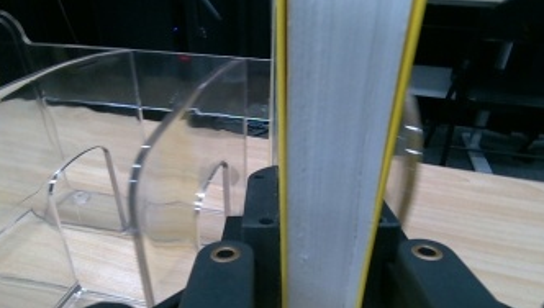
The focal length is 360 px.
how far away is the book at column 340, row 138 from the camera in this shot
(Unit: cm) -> 5.5 cm.
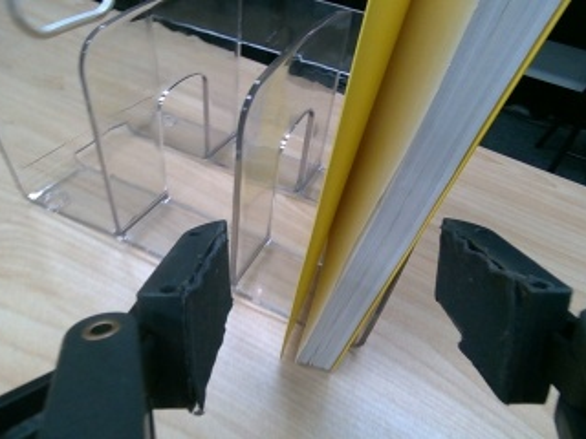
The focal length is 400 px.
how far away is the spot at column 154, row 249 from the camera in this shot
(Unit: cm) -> 25.0 cm.
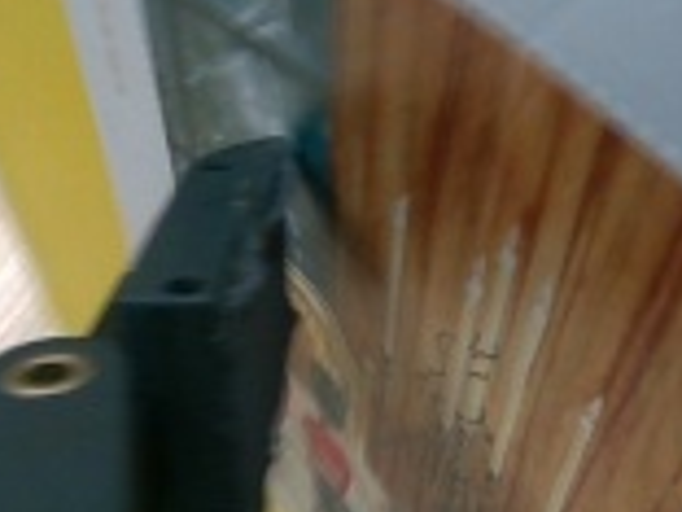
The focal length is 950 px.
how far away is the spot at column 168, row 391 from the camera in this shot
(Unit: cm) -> 8.0 cm.
